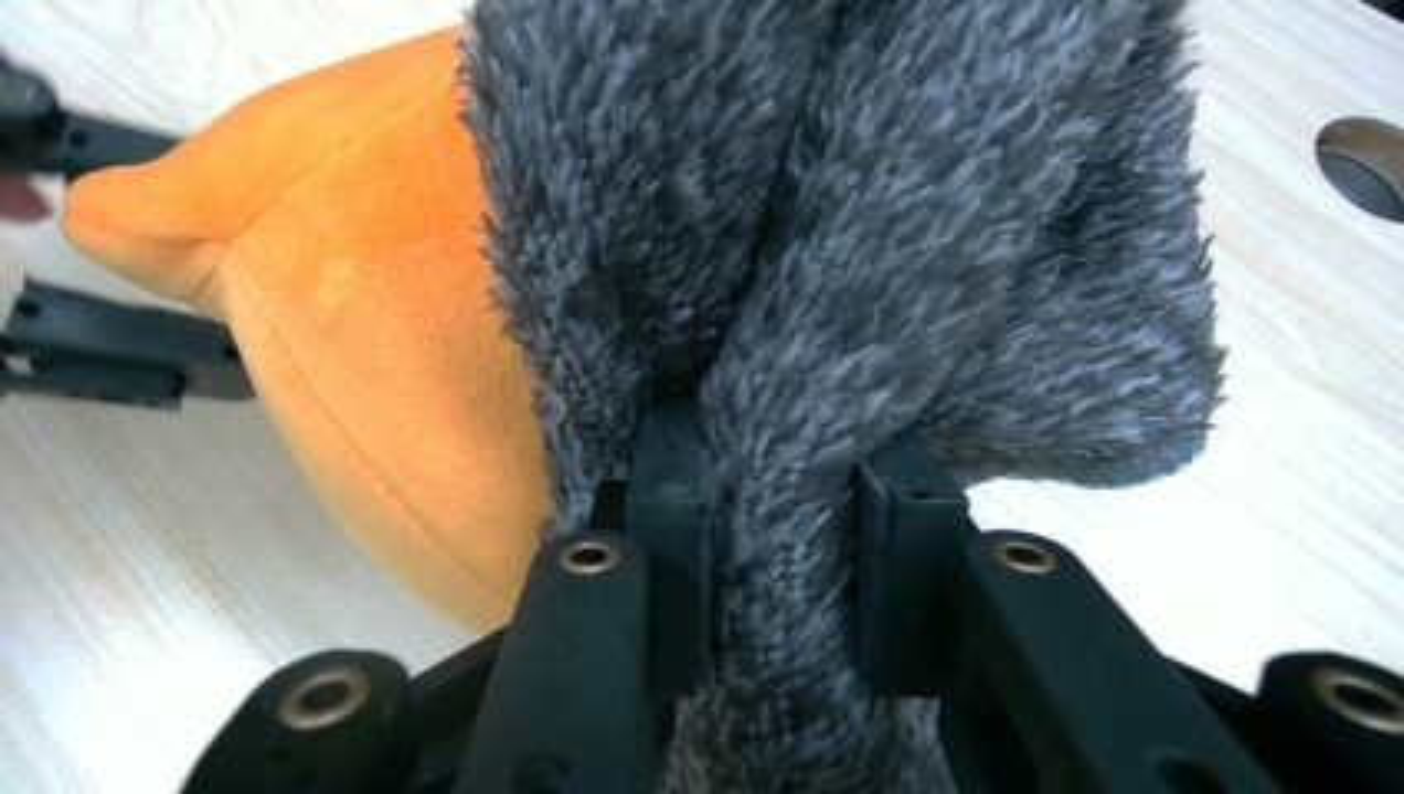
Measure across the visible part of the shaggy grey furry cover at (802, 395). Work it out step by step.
Real size ≈ 8.9 cm
Edge pixels: (538, 395), (1216, 395)
Size in the image = 1216 − 538 = 678 px
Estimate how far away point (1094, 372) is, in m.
0.093
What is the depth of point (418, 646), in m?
0.177
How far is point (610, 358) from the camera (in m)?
0.086
